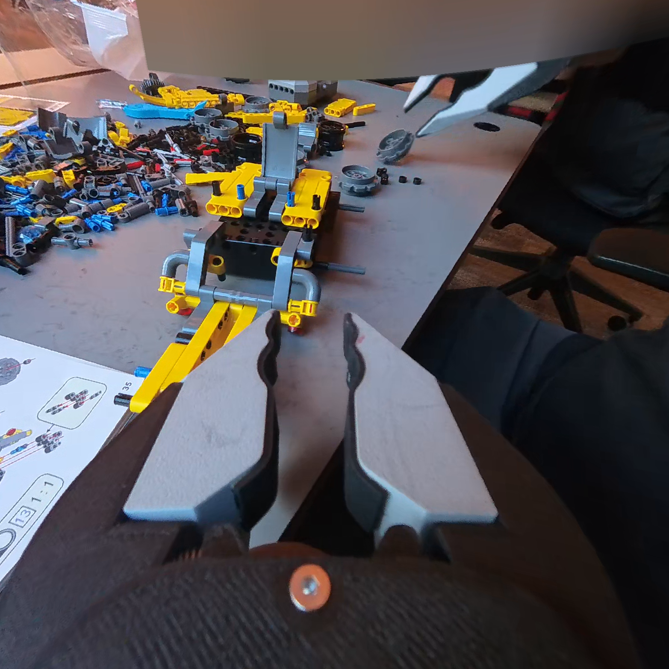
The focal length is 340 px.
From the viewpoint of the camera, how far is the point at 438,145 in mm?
425

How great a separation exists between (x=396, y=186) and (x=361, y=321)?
0.847 ft

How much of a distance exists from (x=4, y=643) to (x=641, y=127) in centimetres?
104.0

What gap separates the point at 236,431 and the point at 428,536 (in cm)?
4.5

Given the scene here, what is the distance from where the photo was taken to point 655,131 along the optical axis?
72.1 centimetres

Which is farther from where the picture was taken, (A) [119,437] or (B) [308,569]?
(A) [119,437]

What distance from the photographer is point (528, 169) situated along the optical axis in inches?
34.70

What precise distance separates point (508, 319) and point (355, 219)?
0.190m

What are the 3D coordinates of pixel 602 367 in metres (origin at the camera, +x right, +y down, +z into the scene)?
(0.172, 0.022, 0.233)

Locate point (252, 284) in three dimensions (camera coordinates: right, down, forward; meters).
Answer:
(-0.052, -0.031, 0.216)

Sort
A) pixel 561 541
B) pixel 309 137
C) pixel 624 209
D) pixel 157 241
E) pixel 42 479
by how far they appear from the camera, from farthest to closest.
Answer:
pixel 624 209
pixel 309 137
pixel 157 241
pixel 42 479
pixel 561 541

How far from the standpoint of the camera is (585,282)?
3.844 feet

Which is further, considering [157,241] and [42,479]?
[157,241]

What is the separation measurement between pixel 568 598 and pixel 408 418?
40 millimetres

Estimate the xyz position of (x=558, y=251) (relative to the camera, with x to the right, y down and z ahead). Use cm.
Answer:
(65.3, -24.0, 107.0)

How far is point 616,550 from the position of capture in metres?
0.163

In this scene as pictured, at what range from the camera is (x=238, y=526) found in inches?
2.72

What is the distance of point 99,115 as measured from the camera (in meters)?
0.389

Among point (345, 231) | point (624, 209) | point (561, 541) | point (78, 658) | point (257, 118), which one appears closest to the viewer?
point (78, 658)

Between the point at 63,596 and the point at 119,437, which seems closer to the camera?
the point at 63,596

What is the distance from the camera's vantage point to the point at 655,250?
372mm

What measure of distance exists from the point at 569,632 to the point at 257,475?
54 millimetres

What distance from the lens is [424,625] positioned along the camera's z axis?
45 millimetres
